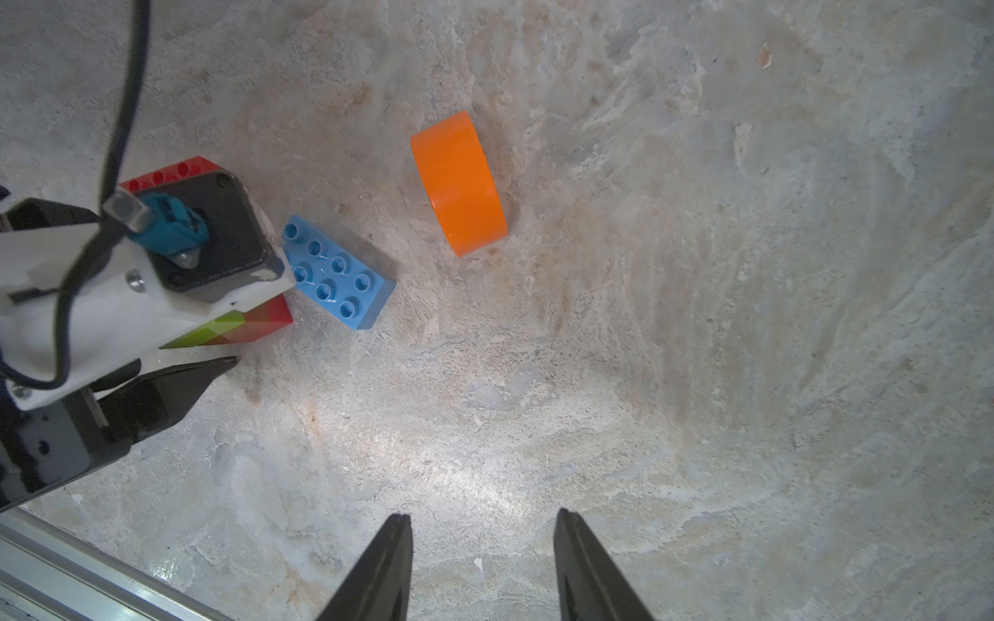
Along the viewing direction, how far away is the blue studded plastic brick at (x=336, y=279)? Answer in a sentence.
That's 19.2 centimetres.
What's the lateral misalignment of the orange half-round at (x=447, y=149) relative to the jaws? Answer in a sentence.
It's 1.8 centimetres to the left.
How do I reposition the tool tip sideways and up or down so it's aimed at the blue studded plastic brick at (x=336, y=279)? Answer in a sentence.
Adjust 8.2 centimetres to the left and 2.5 centimetres up.
Along the line the hand is pointing, how far ahead of the fingertips does the orange half-round lie? Tell me briefly.
12.1 centimetres in the pointing direction.
